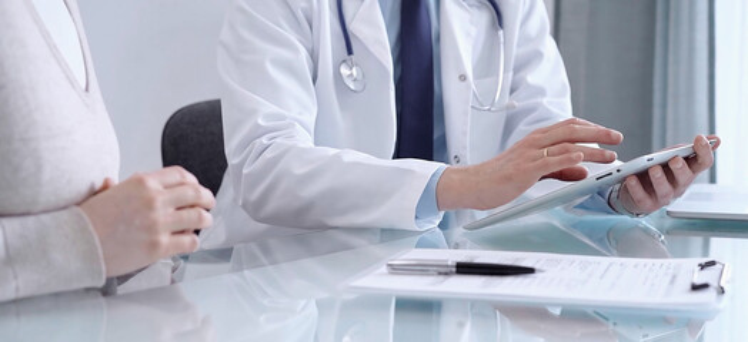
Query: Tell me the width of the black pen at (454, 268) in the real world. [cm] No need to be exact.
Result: 1
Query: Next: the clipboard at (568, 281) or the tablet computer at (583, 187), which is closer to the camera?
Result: clipboard
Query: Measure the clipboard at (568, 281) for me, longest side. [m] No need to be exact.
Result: 0.29
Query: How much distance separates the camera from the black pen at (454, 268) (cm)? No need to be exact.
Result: 126
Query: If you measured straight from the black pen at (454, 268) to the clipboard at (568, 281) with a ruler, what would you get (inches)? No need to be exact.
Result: 4
